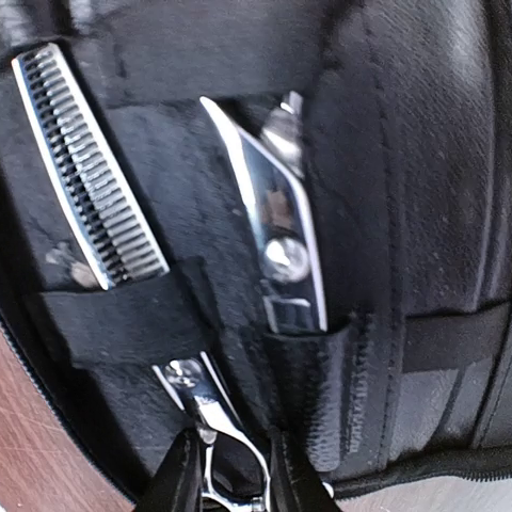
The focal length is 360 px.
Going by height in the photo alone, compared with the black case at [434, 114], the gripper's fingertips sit lower.
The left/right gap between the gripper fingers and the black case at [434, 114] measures 0.037 m to the right.
